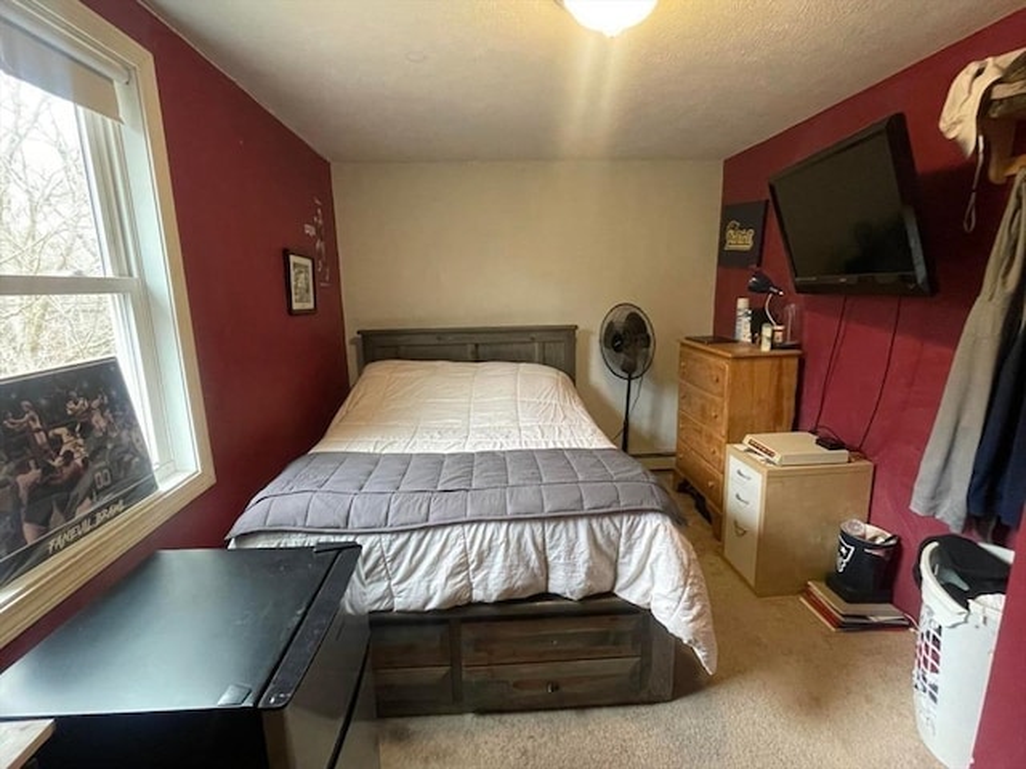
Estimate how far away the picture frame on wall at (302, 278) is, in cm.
266.8
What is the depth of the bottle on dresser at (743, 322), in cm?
296.7
